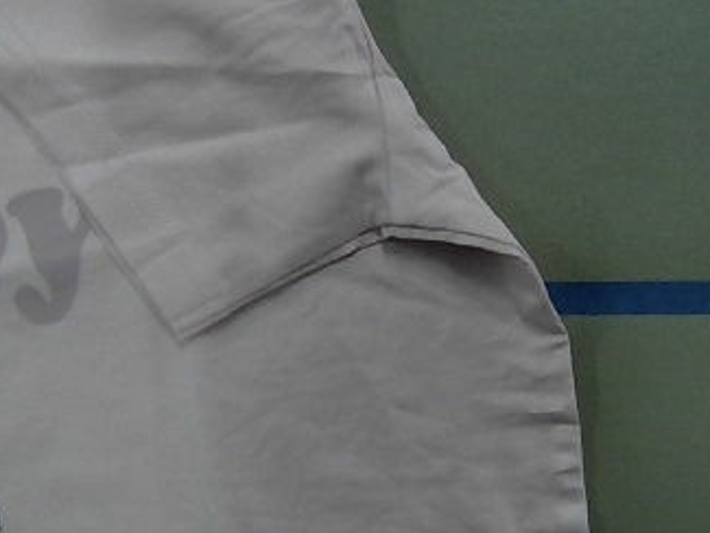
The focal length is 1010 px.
How much distance separates the camera from pixel (112,451)? Tell me briefly.
From the lens, pixel (112,451) is about 331 millimetres away.
Pixel (654,66) and pixel (278,394): distance? Tell me briefly.
Between pixel (654,66) and pixel (278,394), the distance is 151 millimetres.
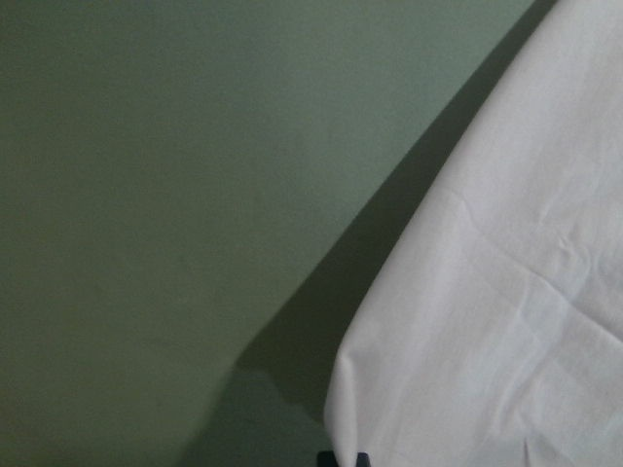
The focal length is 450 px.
How much distance separates the camera from pixel (76,389)? Tell me briefly.
From the lens, pixel (76,389) is about 177 millimetres away.
Pixel (30,240) and pixel (222,323): distance? Tell me briefly.
Between pixel (30,240) and pixel (222,323), the distance is 80 millimetres.
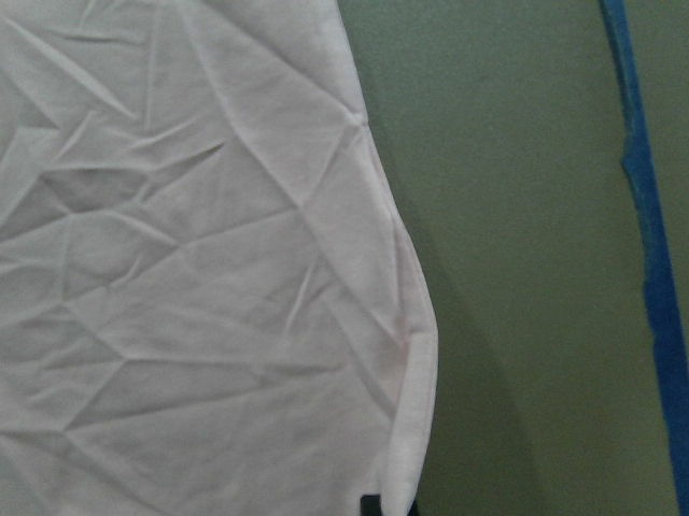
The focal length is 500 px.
How much distance separates the camera from pixel (183,98)? Tell me briefly.
From the lens, pixel (183,98) is about 162 millimetres away.
Pixel (73,153) and pixel (375,485): distance? Tell me briefly.
Between pixel (73,153) and pixel (375,485), the distance is 145 millimetres.
